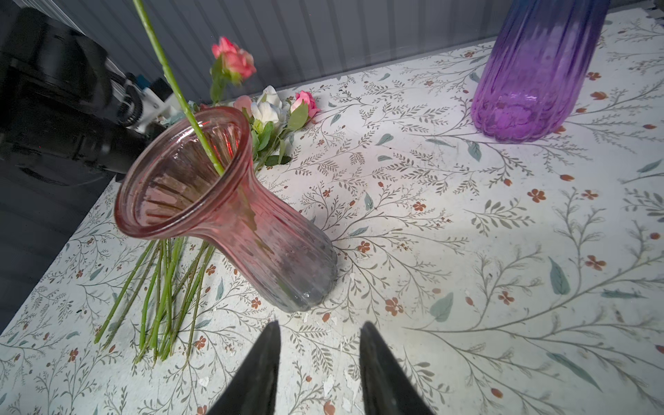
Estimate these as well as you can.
### Determine the left-right offset of the stem at [98, 338] from the fingertips. A rough figure will do.
Roughly 0.33m to the left for the stem at [98, 338].

### What's the along-axis gap between the gripper tips and the stem at [98, 338]? A rough figure will do.
About 0.17m along the axis.

### What up/down adjustment of the end effector, in its own frame, centers it on the stem at [98, 338]? A rough figure will do.
Moving 0.24m down aligns it.

### What's the left-right, up-down, front-back correction to get the jaws on the pink vase at [176, 199]? A rough figure will do.
0.11m to the left, 0.01m up and 0.10m forward in the hand's frame.

